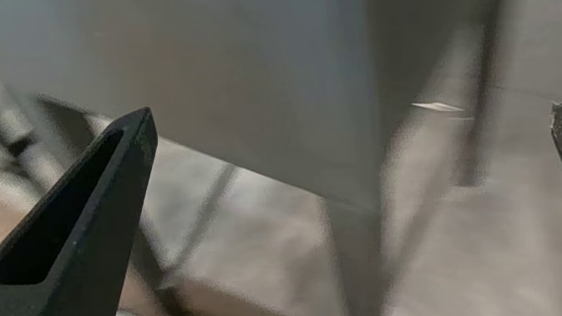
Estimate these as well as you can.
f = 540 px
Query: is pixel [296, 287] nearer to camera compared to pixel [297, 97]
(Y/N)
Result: N
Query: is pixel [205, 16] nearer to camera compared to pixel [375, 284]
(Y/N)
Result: Y
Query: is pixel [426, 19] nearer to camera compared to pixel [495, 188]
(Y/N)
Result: Y
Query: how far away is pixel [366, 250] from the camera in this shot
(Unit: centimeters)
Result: It's roughly 39.5 centimetres from the lens.
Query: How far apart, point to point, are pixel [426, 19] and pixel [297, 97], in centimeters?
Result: Somewhere around 17.3 centimetres.
